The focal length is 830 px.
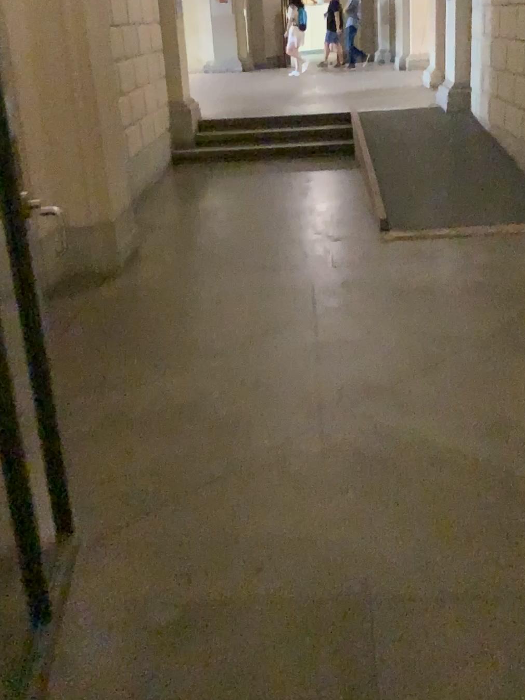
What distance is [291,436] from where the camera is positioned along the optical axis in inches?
122

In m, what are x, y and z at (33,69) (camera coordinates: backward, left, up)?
(-4.67, 1.31, 1.60)

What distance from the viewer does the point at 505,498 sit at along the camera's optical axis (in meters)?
2.58

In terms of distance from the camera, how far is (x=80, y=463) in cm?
298

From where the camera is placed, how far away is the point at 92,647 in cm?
214

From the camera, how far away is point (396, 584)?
88.8 inches

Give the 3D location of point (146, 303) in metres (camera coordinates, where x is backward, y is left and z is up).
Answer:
(-4.55, 0.63, 0.25)

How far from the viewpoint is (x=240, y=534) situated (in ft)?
8.28

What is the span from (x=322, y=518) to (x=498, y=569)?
546mm

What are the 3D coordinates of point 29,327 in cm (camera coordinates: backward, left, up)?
(-211, 59, 6)

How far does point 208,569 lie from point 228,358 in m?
1.55

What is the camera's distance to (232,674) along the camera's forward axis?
2.01m

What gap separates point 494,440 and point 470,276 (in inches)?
72.7

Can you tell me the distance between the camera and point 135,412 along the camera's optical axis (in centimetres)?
336

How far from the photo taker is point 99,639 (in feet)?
7.10
